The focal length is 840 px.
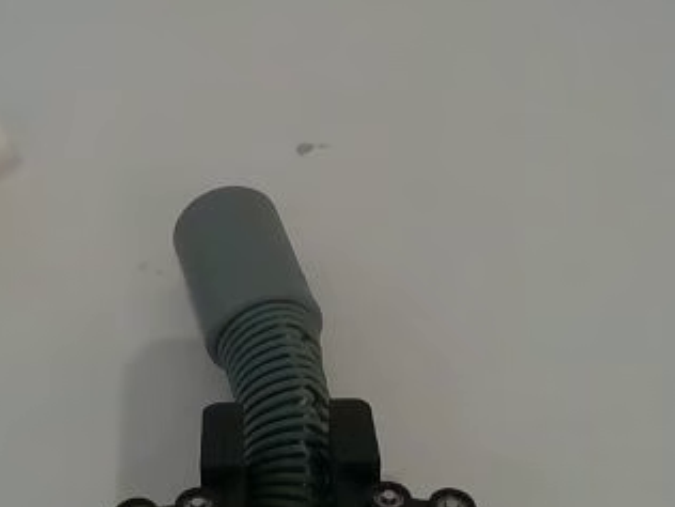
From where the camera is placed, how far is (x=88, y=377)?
189 millimetres

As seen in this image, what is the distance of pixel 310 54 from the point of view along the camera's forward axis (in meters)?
0.263

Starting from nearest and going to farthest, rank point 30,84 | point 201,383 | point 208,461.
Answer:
point 208,461 < point 201,383 < point 30,84

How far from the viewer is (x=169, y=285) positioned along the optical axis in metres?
0.206

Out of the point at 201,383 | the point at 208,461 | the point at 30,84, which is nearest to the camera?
the point at 208,461

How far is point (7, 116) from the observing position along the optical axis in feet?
0.791

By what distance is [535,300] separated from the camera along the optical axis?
20.8 cm

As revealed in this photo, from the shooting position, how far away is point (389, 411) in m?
0.187

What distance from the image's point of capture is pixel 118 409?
7.26 inches

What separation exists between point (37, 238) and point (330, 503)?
4.23 inches

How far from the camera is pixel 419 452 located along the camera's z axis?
0.595 ft

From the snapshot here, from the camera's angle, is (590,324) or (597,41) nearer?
(590,324)

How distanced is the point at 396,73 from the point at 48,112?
0.103 meters

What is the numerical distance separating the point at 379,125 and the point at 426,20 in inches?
1.98

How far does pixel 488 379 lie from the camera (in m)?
0.193

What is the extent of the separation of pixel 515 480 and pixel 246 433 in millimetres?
59

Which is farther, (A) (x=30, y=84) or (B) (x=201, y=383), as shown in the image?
(A) (x=30, y=84)

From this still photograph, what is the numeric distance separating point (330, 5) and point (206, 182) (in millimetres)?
86

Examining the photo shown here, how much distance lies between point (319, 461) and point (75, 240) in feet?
0.304

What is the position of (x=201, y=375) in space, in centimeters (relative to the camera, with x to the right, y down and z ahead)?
(-3.1, 2.8, 19.0)

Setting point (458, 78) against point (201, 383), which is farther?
point (458, 78)

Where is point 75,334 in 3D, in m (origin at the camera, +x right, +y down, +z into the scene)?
(-0.063, 0.019, 0.196)

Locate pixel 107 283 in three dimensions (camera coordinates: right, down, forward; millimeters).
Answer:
(-57, 7, 206)
